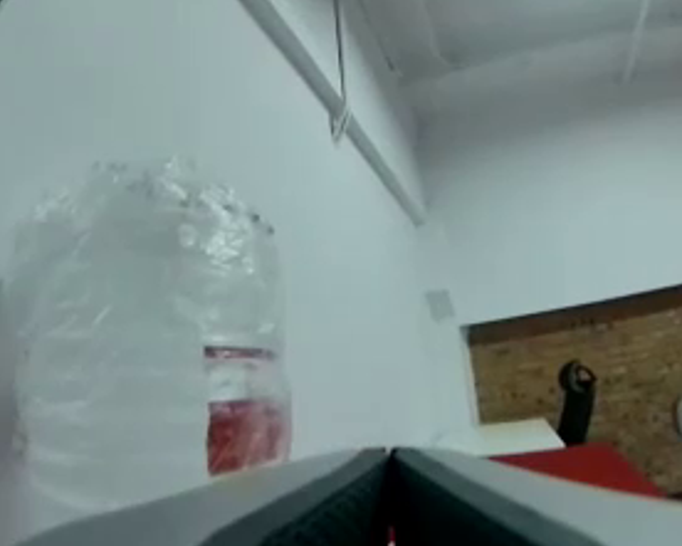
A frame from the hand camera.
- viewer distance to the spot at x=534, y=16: 1.65 m
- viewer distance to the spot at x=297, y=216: 0.94 m
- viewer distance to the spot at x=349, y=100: 1.29 m
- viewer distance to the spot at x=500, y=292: 2.03 m
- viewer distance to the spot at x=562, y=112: 2.03 m
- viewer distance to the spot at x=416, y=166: 2.20 m
